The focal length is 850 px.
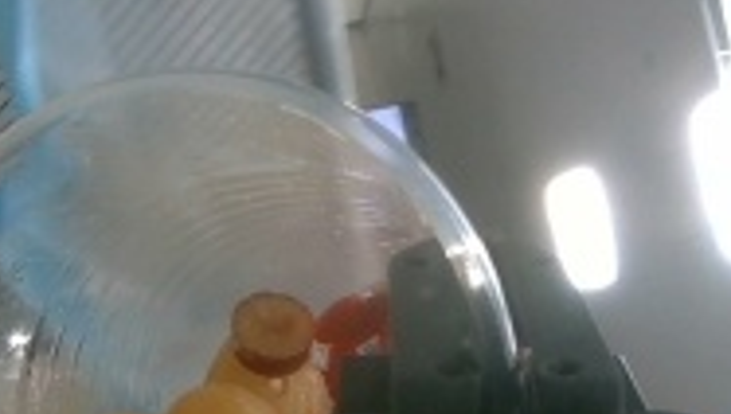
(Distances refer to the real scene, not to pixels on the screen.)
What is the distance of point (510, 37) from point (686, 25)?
81.5cm

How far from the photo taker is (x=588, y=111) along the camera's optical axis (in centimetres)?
297.3

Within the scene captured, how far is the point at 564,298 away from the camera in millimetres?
94

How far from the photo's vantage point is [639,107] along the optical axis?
277.6 centimetres

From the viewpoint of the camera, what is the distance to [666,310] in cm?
276.0

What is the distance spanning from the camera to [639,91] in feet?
9.08

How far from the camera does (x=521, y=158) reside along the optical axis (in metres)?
3.31

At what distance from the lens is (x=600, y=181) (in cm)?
297.3

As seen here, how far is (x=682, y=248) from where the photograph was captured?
268.2 cm

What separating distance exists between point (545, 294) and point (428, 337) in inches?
0.65

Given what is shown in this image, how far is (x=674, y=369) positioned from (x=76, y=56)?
2862 millimetres

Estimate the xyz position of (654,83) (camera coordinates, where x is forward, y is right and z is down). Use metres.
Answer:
(2.701, 0.924, -0.390)

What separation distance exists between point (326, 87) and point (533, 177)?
10.323 feet

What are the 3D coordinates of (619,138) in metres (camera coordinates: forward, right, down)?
(2.857, 0.860, -0.229)

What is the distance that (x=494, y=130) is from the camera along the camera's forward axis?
11.258 ft

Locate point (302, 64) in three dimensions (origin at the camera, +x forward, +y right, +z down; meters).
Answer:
(0.189, -0.013, -0.031)
